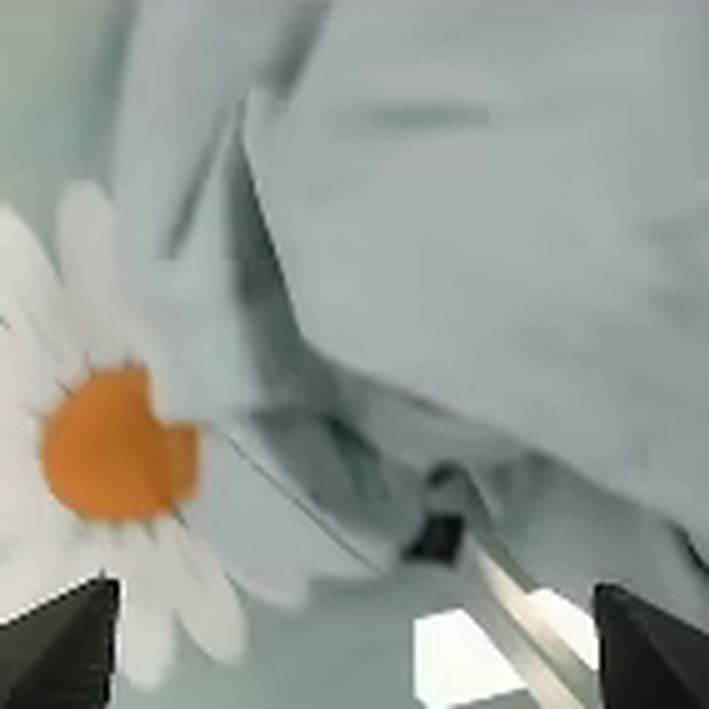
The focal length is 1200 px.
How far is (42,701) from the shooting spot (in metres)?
0.097

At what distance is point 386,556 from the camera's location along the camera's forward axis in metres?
0.293

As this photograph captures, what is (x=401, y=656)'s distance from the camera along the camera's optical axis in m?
0.307

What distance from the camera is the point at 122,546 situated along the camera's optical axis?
274 mm

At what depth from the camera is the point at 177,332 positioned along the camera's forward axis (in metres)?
0.269

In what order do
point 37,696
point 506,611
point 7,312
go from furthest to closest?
1. point 506,611
2. point 7,312
3. point 37,696

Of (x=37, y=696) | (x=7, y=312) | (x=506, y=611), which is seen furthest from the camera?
(x=506, y=611)

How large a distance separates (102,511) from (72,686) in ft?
0.557

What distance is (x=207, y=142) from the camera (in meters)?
0.266

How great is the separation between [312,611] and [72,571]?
2.38 inches

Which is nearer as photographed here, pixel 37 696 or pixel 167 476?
pixel 37 696

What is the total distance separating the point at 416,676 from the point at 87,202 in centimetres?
14.7

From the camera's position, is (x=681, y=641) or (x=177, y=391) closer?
(x=681, y=641)

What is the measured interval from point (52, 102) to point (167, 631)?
123mm

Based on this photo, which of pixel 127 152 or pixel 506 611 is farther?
pixel 506 611

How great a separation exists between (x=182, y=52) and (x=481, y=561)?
5.68 inches

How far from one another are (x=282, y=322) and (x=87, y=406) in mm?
48

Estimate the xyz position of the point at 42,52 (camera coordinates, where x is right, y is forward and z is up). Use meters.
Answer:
(-0.064, 0.253, 0.062)

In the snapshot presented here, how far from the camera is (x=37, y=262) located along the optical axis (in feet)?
0.845

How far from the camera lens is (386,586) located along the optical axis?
0.989 ft

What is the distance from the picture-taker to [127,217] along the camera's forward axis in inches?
10.37

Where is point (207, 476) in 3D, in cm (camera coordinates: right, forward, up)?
(-3.4, 27.9, -2.9)

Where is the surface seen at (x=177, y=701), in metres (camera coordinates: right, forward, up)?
(-0.043, 0.286, -0.084)
